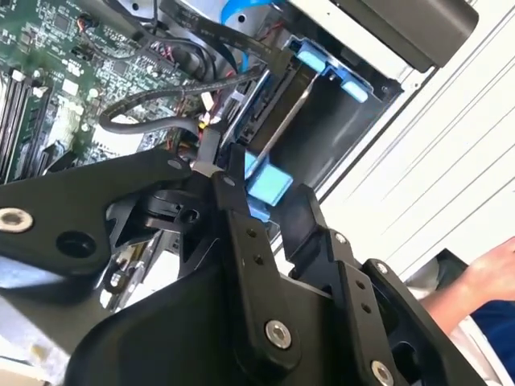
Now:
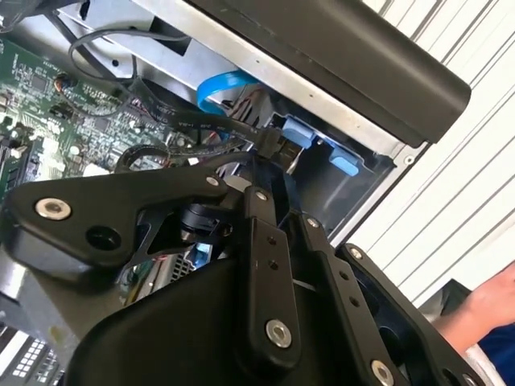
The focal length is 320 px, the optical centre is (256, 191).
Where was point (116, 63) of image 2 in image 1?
[136, 7]
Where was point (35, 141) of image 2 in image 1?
[56, 83]
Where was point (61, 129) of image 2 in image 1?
[81, 72]
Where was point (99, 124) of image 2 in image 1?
[117, 67]
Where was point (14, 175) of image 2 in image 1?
[35, 115]
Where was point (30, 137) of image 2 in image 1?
[51, 78]
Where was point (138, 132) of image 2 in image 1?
[156, 76]
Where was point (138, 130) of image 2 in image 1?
[155, 75]
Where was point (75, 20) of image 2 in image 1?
out of view
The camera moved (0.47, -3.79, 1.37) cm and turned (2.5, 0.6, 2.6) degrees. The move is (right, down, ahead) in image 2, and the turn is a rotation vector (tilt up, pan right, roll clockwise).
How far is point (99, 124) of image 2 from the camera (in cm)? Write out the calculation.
In image 1: (117, 67)
Lens distortion: small
Without the rotation = (117, 67) rotated by (-2.5, -0.6, -2.6) degrees = (110, 89)
Parallax in y = 89 - 124 = -35 px
Pixels from centre = 89 - 191 = -102 px
Depth = (focal length * move down - pixels from centre * move ahead) / parallax = (320 * (-3.79) - (-102) * 1.37) / (-35) = (-1212.8 - (-139.74)) / (-35) = -1073.06 / (-35) = 30.7 cm
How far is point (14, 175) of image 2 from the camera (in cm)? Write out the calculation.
In image 1: (35, 115)
Lens distortion: small
Without the rotation = (35, 115) rotated by (-2.5, -0.6, -2.6) degrees = (29, 139)
Parallax in y = 139 - 175 = -36 px
Pixels from centre = 139 - 191 = -52 px
Depth = (focal length * move down - pixels from centre * move ahead) / parallax = (320 * (-3.79) - (-52) * 1.37) / (-36) = (-1212.8 - (-71.24)) / (-36) = -1141.56 / (-36) = 31.7 cm
